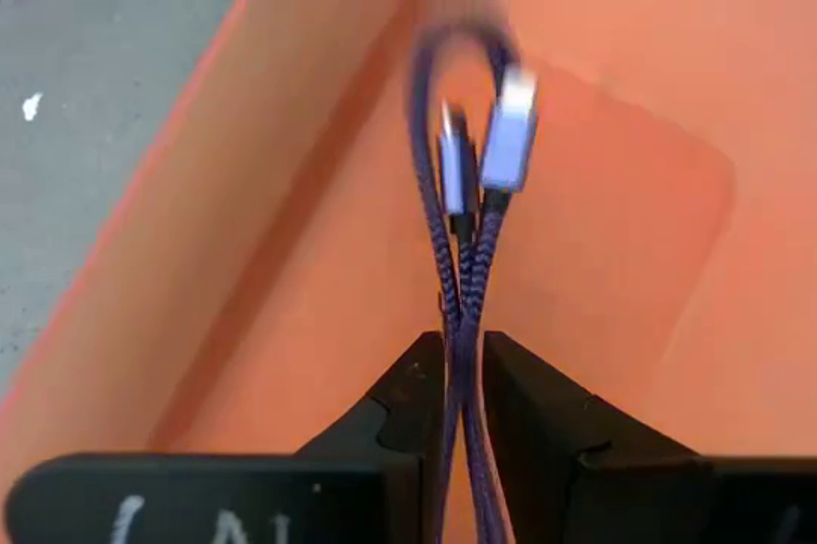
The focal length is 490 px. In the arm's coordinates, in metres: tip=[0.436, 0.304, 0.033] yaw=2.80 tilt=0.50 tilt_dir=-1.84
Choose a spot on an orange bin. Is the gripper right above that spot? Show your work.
Orange bin: at (695, 269)
Going straight down, the gripper lands at: (460, 362)
Gap right in the image ≈ 0.066 m
Gap up in the image ≈ 0.026 m
Image right, in the arm's axes = (cos(yaw), sin(yaw)) = (cos(2.80), sin(2.80)) = (-0.942, 0.335)
Image up, in the arm's axes = (-sin(yaw), cos(yaw)) = (-0.335, -0.942)
Move = gap right × image right + gap up × image up = 0.066 × (-0.942, 0.335) + 0.026 × (-0.335, -0.942) = (-0.071, -0.002) m
New position = tip + move = (0.436, 0.304) + (-0.071, -0.002) = (0.365, 0.302) m
Distance to move = √((-0.071)² + (-0.002)²) = 0.071 m
Lined up (within 0.02 m)? 0.071 ≥ 0.02, so no
